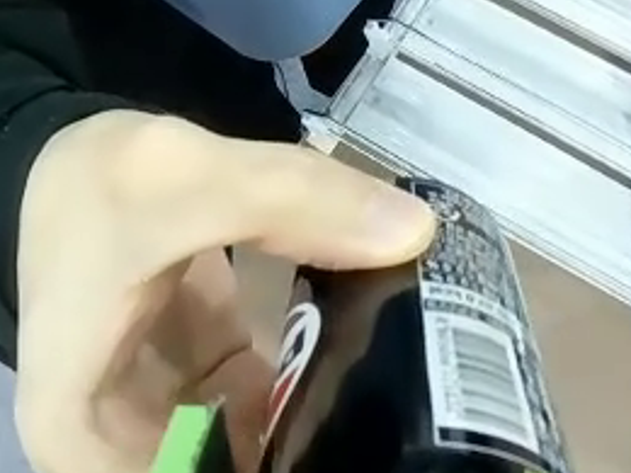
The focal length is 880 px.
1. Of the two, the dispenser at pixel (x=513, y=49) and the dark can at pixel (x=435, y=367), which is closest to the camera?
The dark can.
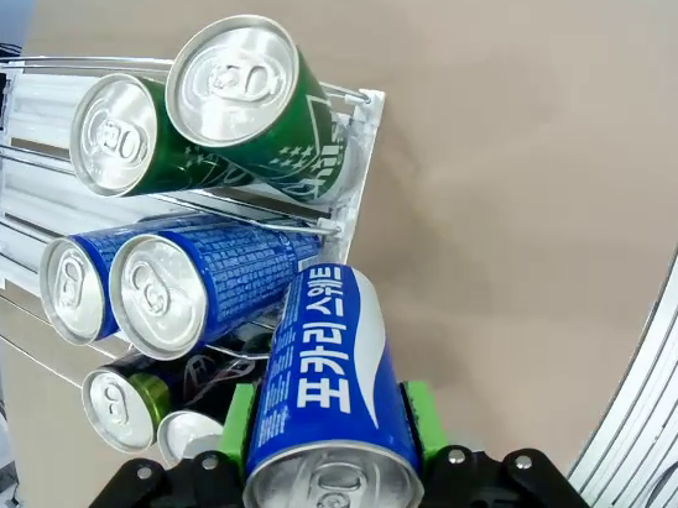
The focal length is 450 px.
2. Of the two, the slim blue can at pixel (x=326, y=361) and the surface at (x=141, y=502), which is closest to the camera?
The surface at (x=141, y=502).
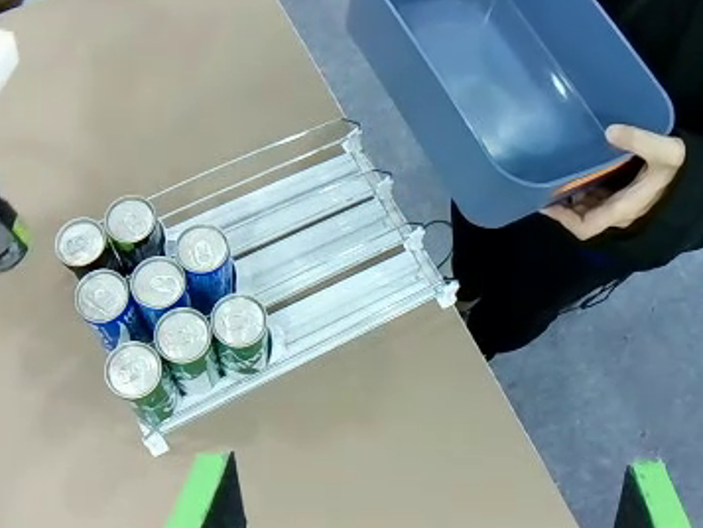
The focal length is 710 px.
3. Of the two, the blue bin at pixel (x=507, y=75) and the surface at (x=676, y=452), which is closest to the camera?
The blue bin at pixel (x=507, y=75).
